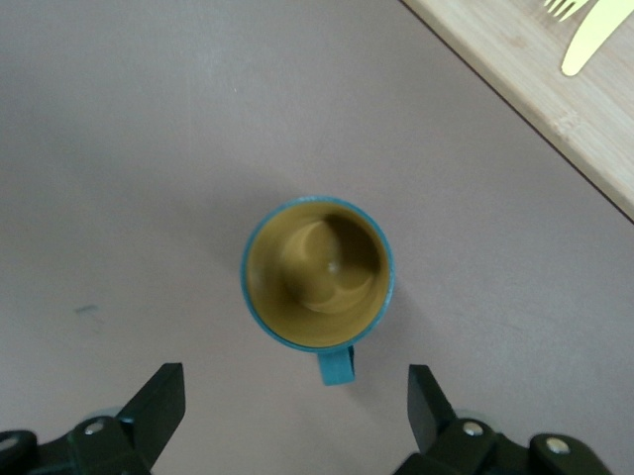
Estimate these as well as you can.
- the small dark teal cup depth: 0.299 m
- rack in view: nope
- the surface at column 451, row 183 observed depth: 0.293 m
